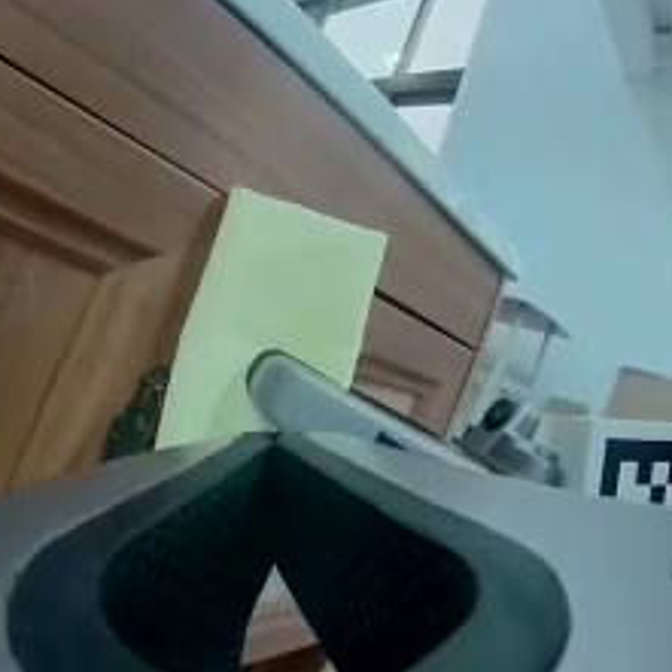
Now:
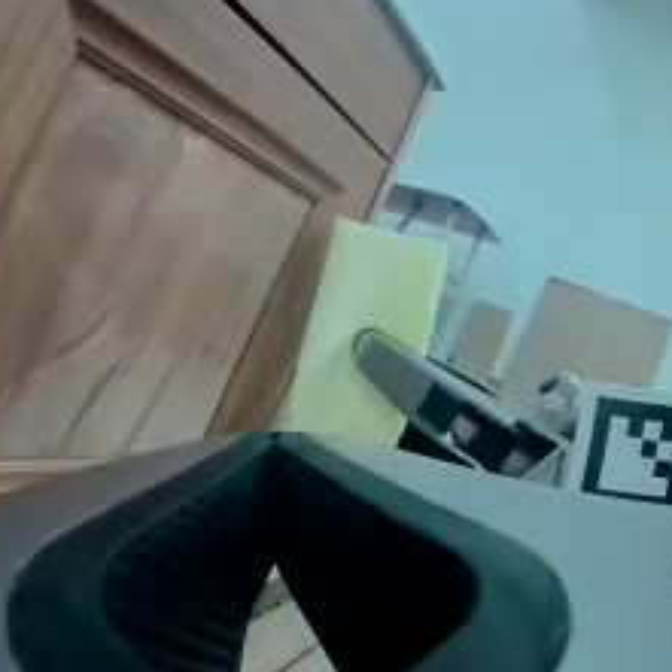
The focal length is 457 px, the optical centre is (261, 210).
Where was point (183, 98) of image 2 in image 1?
hidden
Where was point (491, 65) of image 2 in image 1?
[544, 157]
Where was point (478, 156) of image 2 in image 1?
[540, 250]
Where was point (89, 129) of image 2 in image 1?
hidden
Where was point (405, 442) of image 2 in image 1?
hidden
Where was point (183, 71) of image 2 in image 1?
hidden
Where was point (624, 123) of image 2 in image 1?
out of view
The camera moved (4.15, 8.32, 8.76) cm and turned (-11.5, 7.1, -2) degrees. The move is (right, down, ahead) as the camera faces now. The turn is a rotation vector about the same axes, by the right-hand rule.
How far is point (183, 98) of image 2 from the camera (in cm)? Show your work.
Match in image 1: hidden, so can't triangulate
Depth by eye ≈ 19.1 cm
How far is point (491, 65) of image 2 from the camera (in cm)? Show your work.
Match in image 1: (544, 157)
Lens distortion: too large to triangulate
Depth by eye ≈ 248.3 cm
